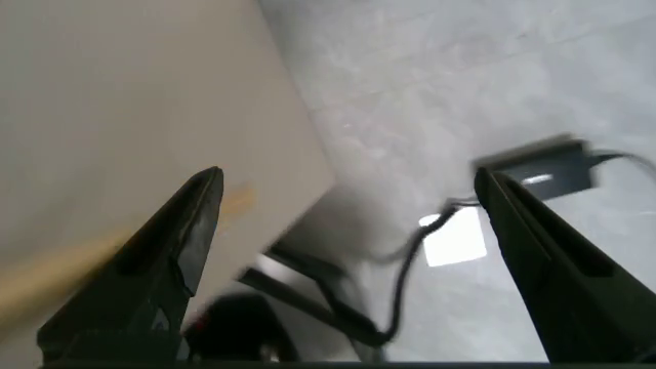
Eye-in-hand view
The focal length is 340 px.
The range from the camera to point (364, 180) is 72.7 cm.
Comparing point (273, 344) with point (434, 340), the object at greater depth is point (434, 340).
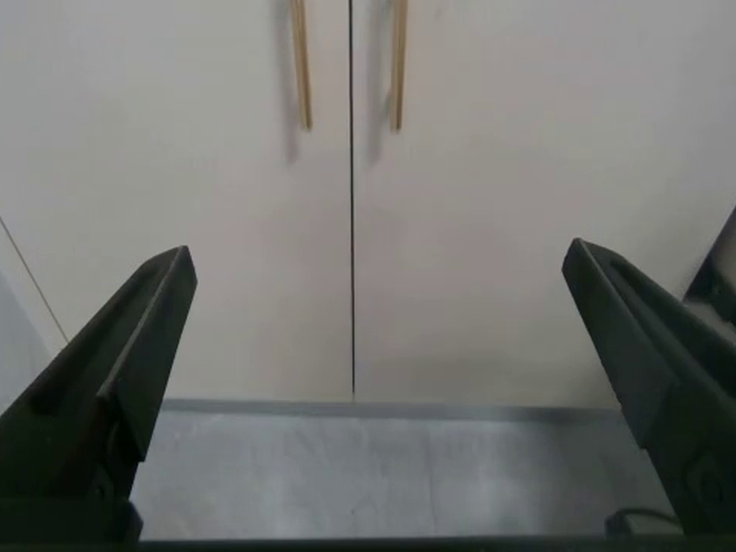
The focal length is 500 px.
The range from the camera to point (39, 131) is 45.6 cm.
Comparing point (563, 57) with point (252, 488), the object at greater depth is point (252, 488).
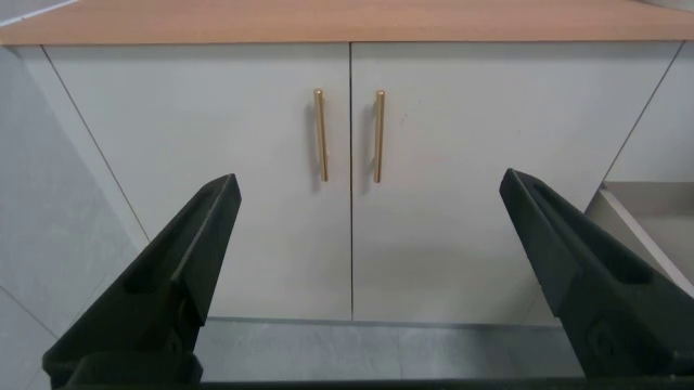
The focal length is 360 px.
The range from the camera to point (271, 168) is 54.6 cm.
Comparing point (618, 177) with point (427, 59), the object at greater depth is point (618, 177).
